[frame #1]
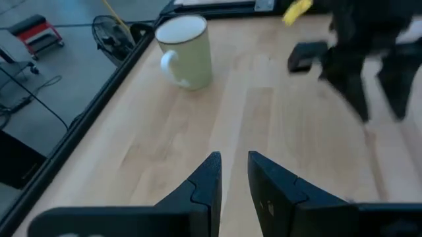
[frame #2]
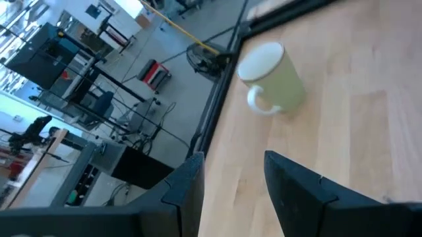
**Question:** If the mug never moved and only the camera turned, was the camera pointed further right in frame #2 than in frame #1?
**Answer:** No

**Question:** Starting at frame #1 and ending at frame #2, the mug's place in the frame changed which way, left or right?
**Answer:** Right

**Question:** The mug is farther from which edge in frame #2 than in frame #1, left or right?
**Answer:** Left

